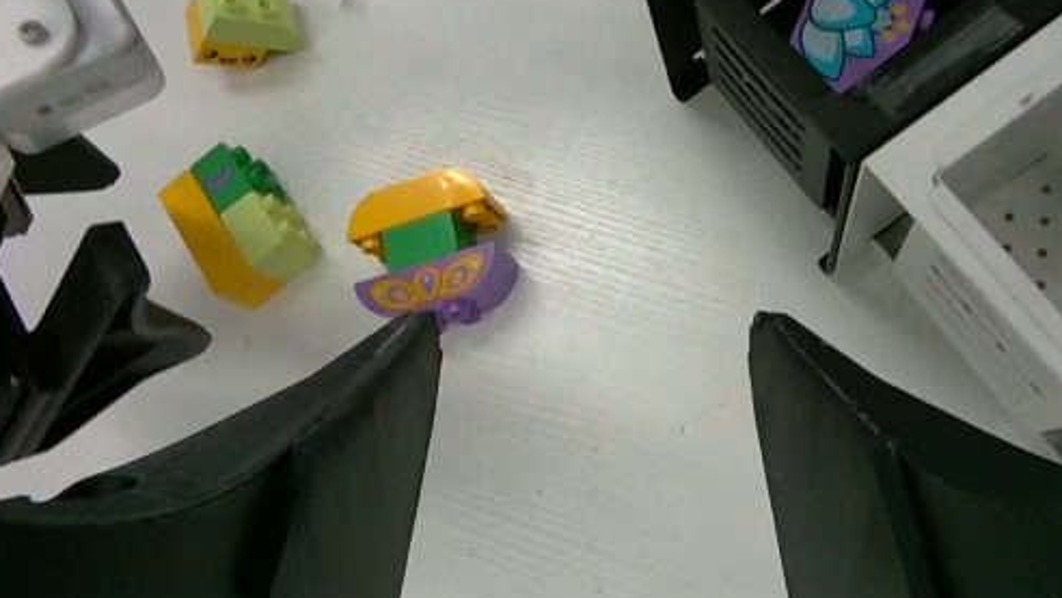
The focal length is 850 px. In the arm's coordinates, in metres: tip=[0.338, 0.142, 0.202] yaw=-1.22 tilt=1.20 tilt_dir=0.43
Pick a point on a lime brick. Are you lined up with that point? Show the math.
Lime brick: pixel (244, 7)
Going straight down, the gripper lands at: (700, 431)
Error right in the picture ≈ -0.207 m
Error up in the picture ≈ 0.198 m
Picture right, in the arm's axes = (cos(yaw), sin(yaw)) = (cos(-1.22), sin(-1.22)) = (0.344, -0.939)
Picture up, in the arm's axes = (-sin(yaw), cos(yaw)) = (0.939, 0.344)
Move = error right × picture right + error up × picture up = -0.207 × (0.344, -0.939) + 0.198 × (0.939, 0.344) = (0.115, 0.262) m
Goal = tip + move = (0.338, 0.142) + (0.115, 0.262) = (0.453, 0.404) m
Distance to move = √(0.115² + 0.262²) = 0.286 m
Lined up (within 0.02 m)? 0.286 ≥ 0.02, so no
